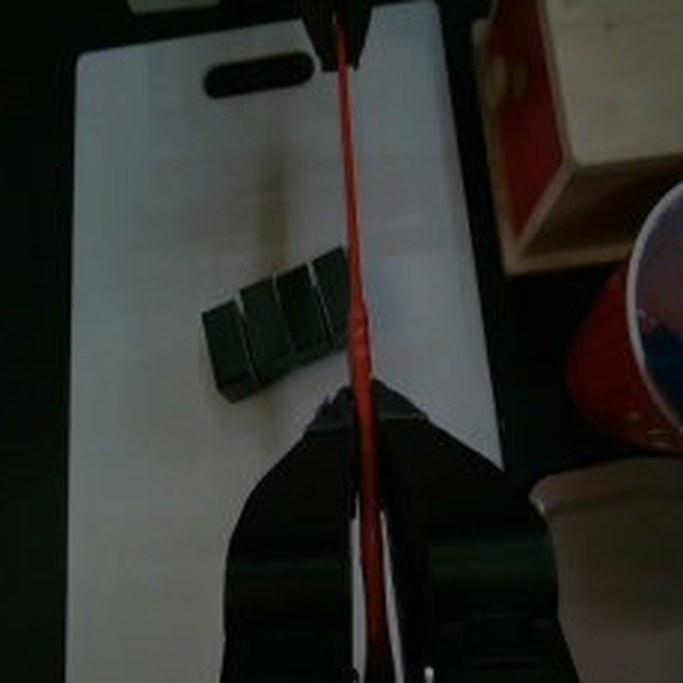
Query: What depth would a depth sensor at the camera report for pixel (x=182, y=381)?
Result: It's roughly 30.1 cm from the lens.
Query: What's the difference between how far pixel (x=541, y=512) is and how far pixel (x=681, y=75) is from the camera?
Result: My estimate is 5.7 cm.
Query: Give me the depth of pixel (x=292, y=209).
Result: About 32.1 cm from the camera.
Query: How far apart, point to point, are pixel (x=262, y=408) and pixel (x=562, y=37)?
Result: ~22.1 cm
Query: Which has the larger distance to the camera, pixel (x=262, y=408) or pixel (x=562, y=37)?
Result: That would be pixel (x=262, y=408).
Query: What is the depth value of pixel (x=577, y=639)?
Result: 25.9 cm.
